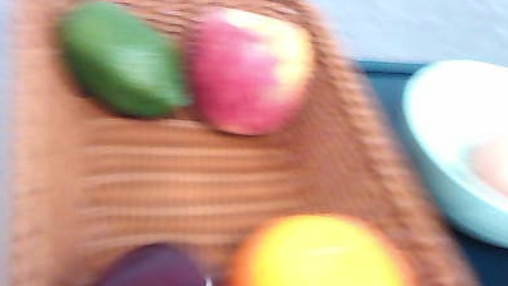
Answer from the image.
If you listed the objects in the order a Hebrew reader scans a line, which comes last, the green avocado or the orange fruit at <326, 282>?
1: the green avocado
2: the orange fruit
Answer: 1
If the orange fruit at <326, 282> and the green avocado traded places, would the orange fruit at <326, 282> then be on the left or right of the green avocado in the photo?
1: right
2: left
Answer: 2
